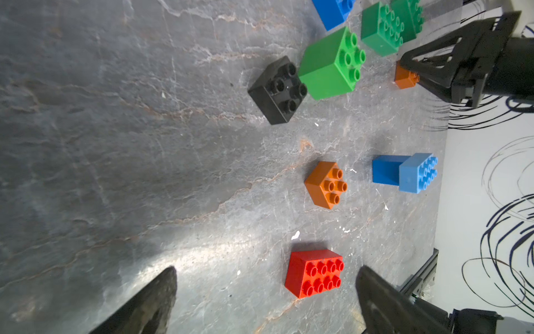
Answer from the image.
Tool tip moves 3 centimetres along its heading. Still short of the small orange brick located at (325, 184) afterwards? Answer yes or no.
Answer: Yes.
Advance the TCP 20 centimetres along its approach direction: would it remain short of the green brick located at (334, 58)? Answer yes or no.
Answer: No.
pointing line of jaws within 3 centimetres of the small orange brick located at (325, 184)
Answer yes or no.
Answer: No.
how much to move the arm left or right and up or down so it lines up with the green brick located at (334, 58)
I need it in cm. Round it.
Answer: Just 5 centimetres right and 9 centimetres up.
